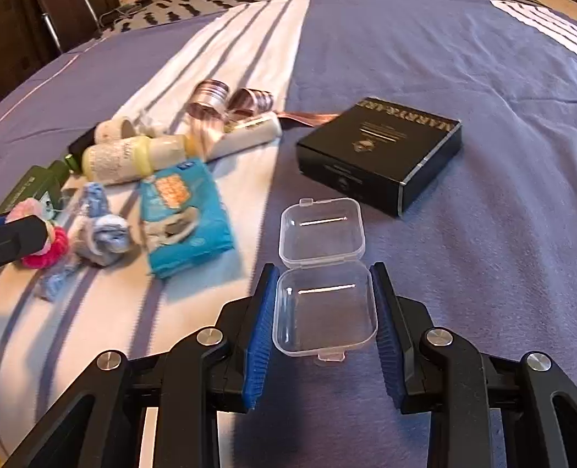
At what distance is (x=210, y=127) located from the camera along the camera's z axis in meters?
0.205

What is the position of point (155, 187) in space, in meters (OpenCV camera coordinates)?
(-0.076, -0.025, 0.183)

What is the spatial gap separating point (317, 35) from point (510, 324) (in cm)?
41.3

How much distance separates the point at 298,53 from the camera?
34.8cm

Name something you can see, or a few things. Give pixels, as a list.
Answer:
- clear plastic hinged case (323, 271)

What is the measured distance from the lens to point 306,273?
0.127 m

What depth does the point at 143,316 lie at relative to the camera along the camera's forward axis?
145 mm

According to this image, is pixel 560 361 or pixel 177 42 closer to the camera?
pixel 560 361

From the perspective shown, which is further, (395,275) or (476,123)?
(476,123)

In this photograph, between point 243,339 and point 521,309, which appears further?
point 521,309

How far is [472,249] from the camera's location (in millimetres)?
138

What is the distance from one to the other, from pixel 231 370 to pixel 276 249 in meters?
0.090

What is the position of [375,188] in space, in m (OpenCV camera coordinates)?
(0.042, -0.022, 0.159)

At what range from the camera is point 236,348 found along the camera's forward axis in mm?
80

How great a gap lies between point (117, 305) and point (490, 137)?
0.805 feet

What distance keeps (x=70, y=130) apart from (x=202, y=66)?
18.3 centimetres

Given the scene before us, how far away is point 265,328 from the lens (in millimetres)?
94

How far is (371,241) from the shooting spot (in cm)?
15.2
